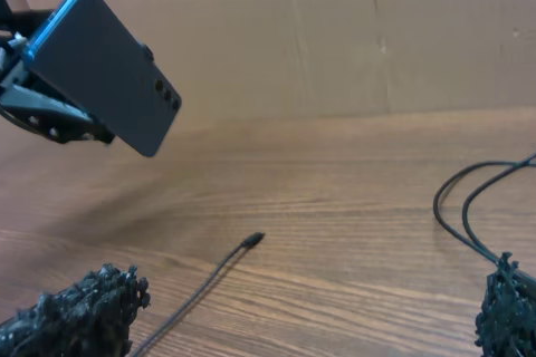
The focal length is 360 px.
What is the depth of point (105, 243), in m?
0.474
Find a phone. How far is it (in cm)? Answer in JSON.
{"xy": [84, 54], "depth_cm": 27.5}
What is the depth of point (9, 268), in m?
0.475
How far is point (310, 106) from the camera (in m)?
0.698
